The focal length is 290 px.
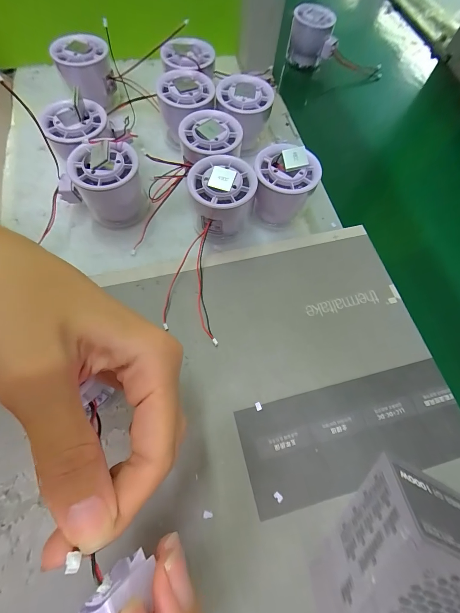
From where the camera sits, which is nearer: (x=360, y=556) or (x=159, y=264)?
(x=360, y=556)

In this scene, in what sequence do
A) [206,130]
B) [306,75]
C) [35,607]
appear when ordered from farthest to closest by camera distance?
[306,75], [206,130], [35,607]

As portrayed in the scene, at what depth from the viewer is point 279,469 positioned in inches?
7.97

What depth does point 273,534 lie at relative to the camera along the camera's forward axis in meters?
0.186

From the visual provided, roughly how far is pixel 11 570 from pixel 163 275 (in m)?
0.217

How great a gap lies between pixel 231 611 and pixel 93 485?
0.476ft

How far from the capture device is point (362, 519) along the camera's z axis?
0.191 m

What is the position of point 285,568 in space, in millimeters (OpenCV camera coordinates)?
(34, 164, 178)

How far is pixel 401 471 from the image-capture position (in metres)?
0.202

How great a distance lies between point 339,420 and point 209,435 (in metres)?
0.098

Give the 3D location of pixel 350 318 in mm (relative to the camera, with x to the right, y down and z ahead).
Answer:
(105, 10, 247)

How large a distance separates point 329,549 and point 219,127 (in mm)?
336

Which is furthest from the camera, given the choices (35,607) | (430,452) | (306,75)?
(306,75)

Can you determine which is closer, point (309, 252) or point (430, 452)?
point (430, 452)

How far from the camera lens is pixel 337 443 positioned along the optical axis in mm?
209

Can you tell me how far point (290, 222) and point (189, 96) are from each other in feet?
0.511

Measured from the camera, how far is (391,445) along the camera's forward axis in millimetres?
208

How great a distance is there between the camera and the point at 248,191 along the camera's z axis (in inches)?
9.28

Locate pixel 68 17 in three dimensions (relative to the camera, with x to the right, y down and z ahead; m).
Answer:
(-0.156, -0.280, 0.277)

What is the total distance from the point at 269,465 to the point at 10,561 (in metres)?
0.169

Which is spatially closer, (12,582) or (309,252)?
(12,582)

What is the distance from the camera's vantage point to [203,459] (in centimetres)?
20.2

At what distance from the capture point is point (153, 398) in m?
0.112
